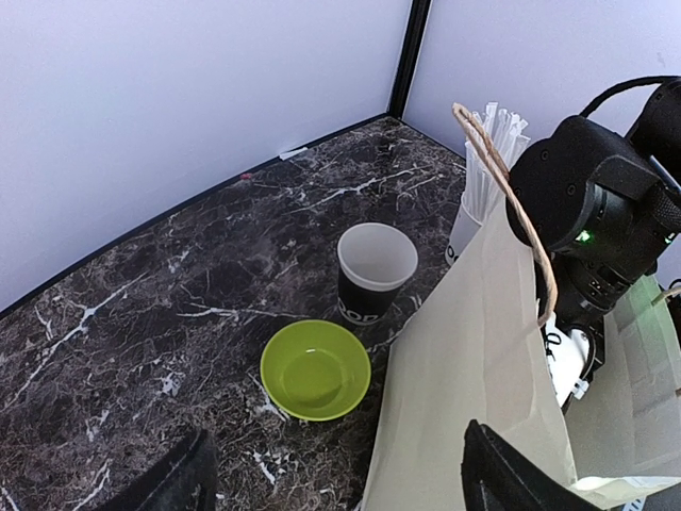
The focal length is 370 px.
Measured only along the gripper's pointing direction, how far away from the fingertips is the green bowl seen at (x=315, y=366) (inches)? roughly 10.0 inches
how far sideways is the green bowl seen at (x=315, y=366) from the tool tip
Give it in inches. left 0.9 inches
